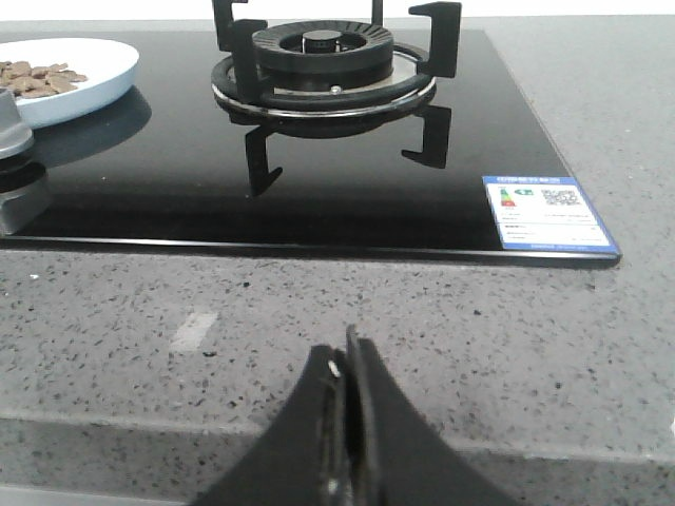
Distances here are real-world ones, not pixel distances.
Operator: how far the spot at (143,482) from the spot at (178,455)
Robot: 1.7 cm
Operator: Say which is nearer to the lens: the spot at (315,119) or the spot at (143,482).
1. the spot at (315,119)
2. the spot at (143,482)
Robot: 2
Operator: Which is farther out, the spot at (129,464) or the spot at (64,60)?
1. the spot at (64,60)
2. the spot at (129,464)
Robot: 1
